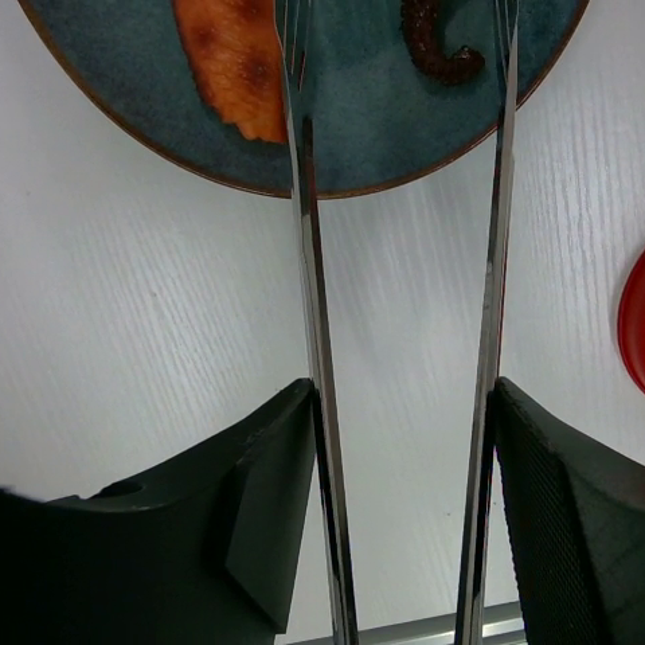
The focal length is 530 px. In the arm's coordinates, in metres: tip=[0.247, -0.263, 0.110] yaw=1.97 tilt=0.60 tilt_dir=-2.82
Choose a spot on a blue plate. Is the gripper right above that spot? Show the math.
Blue plate: at (393, 126)
Going straight down, the gripper lands at: (393, 308)
Error right in the picture ≈ 0.000 m
Error up in the picture ≈ 0.078 m
Picture right, in the arm's axes = (cos(yaw), sin(yaw)) = (cos(1.97), sin(1.97)) = (-0.389, 0.921)
Picture up, in the arm's axes = (-sin(yaw), cos(yaw)) = (-0.921, -0.389)
Move = error right × picture right + error up × picture up = 0.000 × (-0.389, 0.921) + 0.078 × (-0.921, -0.389) = (-0.072, -0.030) m
Goal = tip + move = (0.247, -0.263) + (-0.072, -0.030) = (0.175, -0.293) m
Length of the move = √((-0.072)² + (-0.030)²) = 0.078 m
Lined up (within 0.02 m)? 0.078 ≥ 0.02, so no
